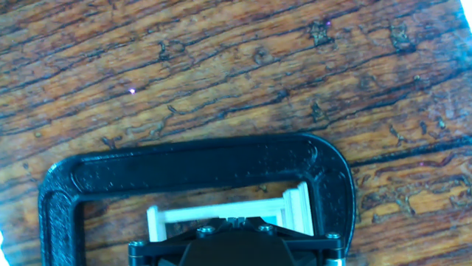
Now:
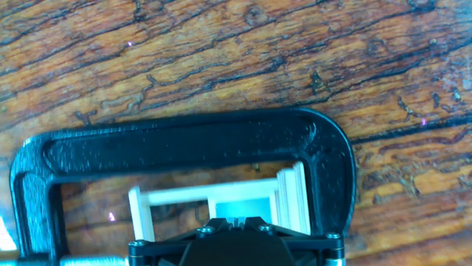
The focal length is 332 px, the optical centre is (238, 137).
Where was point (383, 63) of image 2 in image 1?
[374, 95]
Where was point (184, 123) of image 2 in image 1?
[200, 147]
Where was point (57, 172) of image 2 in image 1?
[83, 191]
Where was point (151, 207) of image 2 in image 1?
[166, 224]
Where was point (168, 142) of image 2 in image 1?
[185, 164]
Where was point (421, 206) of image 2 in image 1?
[417, 225]
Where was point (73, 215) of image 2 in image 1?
[93, 233]
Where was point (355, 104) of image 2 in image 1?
[351, 131]
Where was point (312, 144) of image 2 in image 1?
[314, 165]
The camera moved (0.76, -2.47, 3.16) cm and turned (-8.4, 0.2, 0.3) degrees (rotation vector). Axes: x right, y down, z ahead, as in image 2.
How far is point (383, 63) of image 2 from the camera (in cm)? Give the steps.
Match in image 1: (374, 95)
Lens distortion: small
Without the rotation = (374, 95) rotated by (8.4, -0.2, -0.3) degrees = (376, 44)
Parallax in y = 44 − 63 = -19 px
Pixels from centre = 44 − 137 = -93 px
Depth = (focal length × move down − pixels from centre × move ahead) ÷ parallax = (332 × (-2.47) − (-93) × 3.16) ÷ (-19) = (-820.04 − (-293.88)) ÷ (-19) = -526.16 ÷ (-19) = 27.7 cm
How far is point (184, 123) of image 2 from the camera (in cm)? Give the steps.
Match in image 1: (200, 147)
Lens distortion: small
Without the rotation = (200, 147) rotated by (8.4, -0.2, -0.3) degrees = (199, 98)
Parallax in y = 98 − 123 = -25 px
Pixels from centre = 98 − 137 = -39 px
Depth = (focal length × move down − pixels from centre × move ahead) ÷ parallax = (332 × (-2.47) − (-39) × 3.16) ÷ (-25) = (-820.04 − (-123.24)) ÷ (-25) = -696.8 ÷ (-25) = 27.9 cm
